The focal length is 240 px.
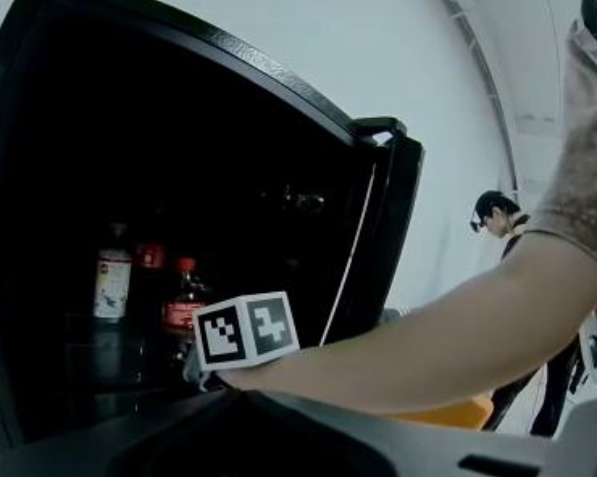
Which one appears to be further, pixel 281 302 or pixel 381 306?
pixel 381 306

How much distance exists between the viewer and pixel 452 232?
5.934 feet

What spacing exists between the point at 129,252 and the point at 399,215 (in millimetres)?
416

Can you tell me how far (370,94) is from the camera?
0.913m

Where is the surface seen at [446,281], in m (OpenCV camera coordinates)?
(1.234, 0.318, 1.932)

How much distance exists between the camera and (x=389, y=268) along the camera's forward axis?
28.8 centimetres

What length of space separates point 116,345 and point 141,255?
7.54 inches

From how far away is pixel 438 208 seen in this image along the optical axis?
151.7 centimetres

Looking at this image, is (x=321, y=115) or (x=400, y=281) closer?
(x=321, y=115)

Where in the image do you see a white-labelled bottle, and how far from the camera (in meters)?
[112, 279], 0.328 meters

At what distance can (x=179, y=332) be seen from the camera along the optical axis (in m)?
0.294

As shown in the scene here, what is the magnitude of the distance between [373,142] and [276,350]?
0.864 ft

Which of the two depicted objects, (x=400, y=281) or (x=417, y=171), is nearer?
(x=417, y=171)

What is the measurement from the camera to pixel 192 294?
1.059 feet

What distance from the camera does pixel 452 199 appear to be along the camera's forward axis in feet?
5.552

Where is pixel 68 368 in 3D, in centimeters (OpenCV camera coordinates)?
(-42.7, 23.8, 28.8)

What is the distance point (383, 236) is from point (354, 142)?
0.369 ft

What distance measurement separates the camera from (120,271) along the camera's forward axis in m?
0.338
